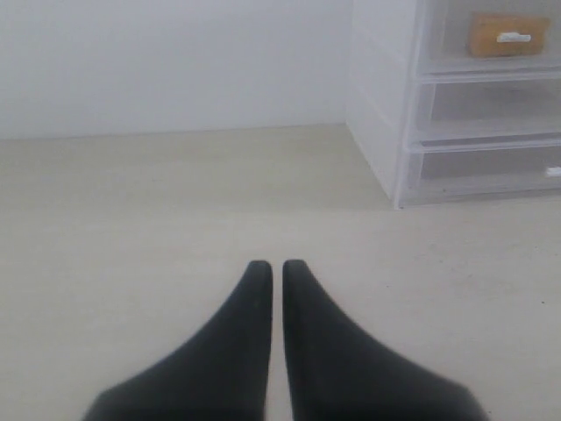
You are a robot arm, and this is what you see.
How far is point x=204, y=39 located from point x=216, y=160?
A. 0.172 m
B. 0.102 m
A. 0.172 m
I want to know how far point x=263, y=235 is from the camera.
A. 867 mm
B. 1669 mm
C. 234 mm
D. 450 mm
D. 450 mm
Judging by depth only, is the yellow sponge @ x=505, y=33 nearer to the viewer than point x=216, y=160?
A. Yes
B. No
A. Yes
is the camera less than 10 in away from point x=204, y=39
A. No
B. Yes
A. No
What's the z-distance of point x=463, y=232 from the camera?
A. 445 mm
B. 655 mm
A. 445 mm
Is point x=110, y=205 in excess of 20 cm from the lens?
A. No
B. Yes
B. Yes
